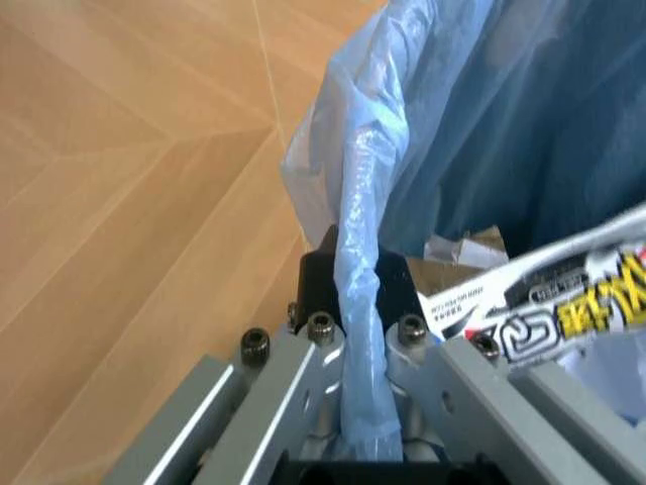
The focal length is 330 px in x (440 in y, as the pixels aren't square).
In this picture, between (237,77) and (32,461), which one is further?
(237,77)

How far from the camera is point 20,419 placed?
41.1 cm

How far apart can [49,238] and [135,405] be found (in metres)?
0.26

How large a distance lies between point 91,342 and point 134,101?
37.6cm

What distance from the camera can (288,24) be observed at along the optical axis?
2.653ft

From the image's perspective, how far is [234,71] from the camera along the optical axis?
2.357 ft

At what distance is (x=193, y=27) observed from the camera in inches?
30.16

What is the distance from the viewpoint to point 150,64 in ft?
2.30

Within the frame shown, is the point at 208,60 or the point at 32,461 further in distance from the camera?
the point at 208,60

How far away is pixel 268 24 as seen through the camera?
0.80 meters

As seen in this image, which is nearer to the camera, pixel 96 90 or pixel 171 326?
pixel 171 326

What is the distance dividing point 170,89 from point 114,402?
46.9cm

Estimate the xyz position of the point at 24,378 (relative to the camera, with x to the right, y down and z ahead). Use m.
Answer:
(-0.391, 0.133, 0.430)

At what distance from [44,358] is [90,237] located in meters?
0.15

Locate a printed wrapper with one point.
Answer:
(564, 304)

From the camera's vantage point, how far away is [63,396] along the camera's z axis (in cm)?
42.6

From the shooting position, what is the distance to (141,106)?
648 millimetres

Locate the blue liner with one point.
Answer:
(360,304)

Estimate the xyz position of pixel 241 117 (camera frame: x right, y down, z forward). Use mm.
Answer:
(-159, -193, 663)
